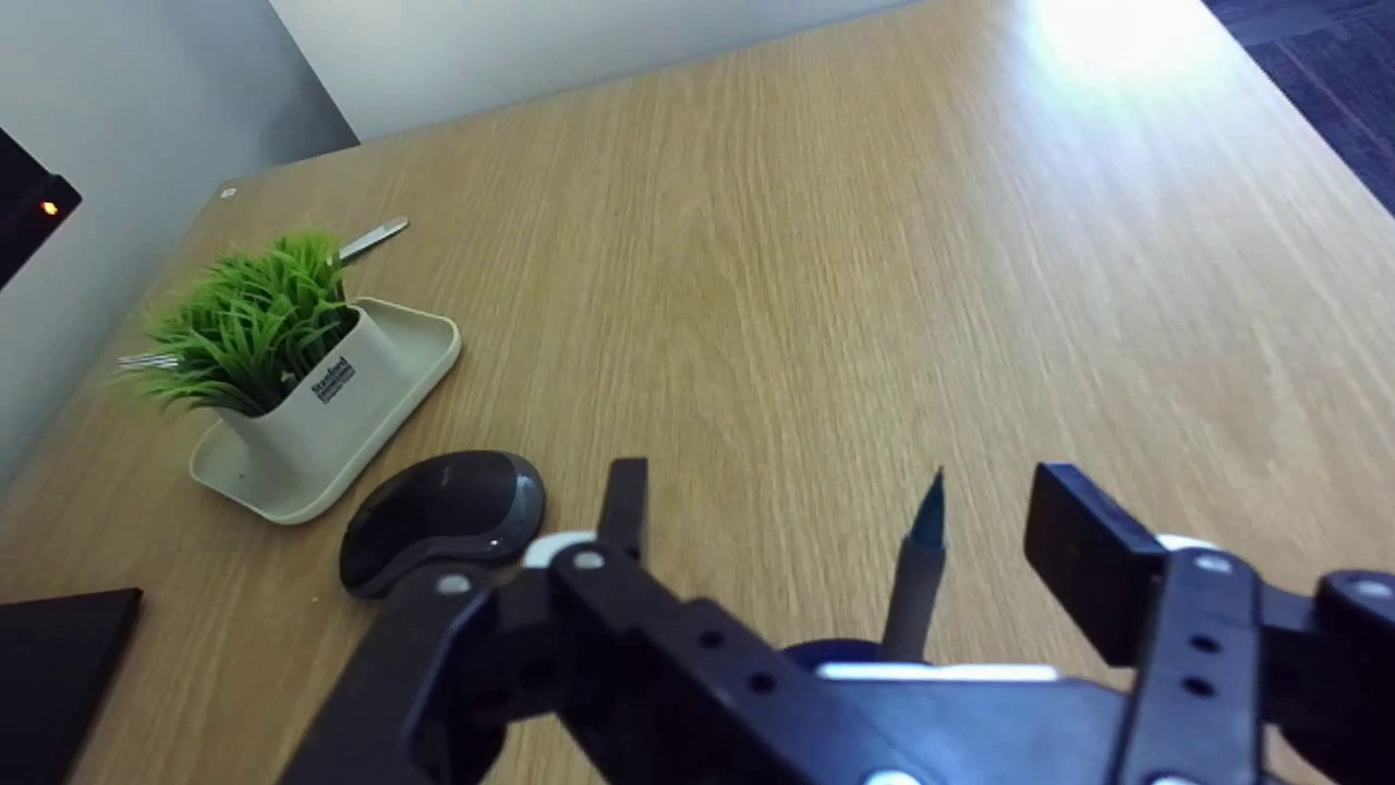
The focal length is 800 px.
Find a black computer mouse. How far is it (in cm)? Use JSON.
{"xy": [452, 510], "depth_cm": 33.5}
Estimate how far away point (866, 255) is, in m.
0.396
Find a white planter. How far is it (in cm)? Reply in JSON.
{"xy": [283, 459], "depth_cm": 40.2}
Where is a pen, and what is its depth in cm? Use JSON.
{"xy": [922, 546], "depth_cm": 18.2}
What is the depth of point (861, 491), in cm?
31.0
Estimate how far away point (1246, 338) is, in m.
0.308
